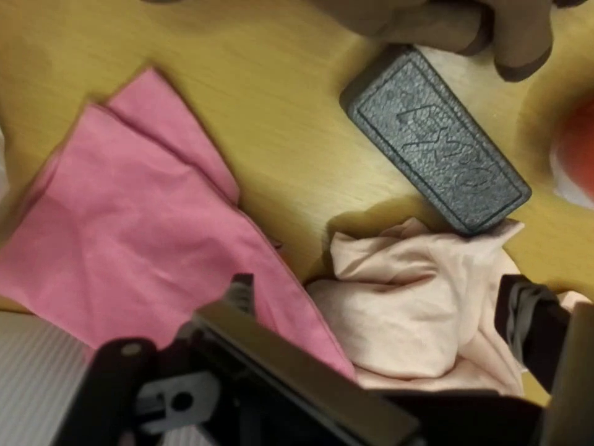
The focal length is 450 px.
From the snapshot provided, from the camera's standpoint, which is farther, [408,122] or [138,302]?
[138,302]

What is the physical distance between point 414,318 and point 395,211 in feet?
0.241

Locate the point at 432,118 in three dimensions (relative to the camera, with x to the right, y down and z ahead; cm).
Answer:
(7.6, -5.9, 25.7)

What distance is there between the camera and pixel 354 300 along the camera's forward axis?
307mm

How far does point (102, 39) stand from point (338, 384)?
0.248 meters

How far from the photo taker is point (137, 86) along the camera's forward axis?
0.874ft

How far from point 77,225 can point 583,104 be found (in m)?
0.318

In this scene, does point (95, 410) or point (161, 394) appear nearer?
point (95, 410)

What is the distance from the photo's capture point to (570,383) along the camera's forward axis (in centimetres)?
9.0

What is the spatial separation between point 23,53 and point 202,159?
4.61 inches

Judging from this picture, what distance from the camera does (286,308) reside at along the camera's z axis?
0.960 ft

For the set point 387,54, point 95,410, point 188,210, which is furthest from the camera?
point 188,210

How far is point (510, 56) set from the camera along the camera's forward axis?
0.767 feet

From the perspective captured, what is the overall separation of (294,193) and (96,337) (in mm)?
167

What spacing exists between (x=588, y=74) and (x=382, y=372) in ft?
0.739

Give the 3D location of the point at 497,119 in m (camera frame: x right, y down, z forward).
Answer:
(0.126, -0.065, 0.286)

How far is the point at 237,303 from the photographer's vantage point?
0.133 metres

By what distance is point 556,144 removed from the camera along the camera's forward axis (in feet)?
0.890

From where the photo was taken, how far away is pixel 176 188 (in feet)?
0.933

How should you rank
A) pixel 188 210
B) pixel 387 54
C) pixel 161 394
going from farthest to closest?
pixel 188 210
pixel 387 54
pixel 161 394

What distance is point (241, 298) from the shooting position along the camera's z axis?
13.6 centimetres

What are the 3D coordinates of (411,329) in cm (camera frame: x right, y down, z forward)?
(7.6, 7.1, 30.2)
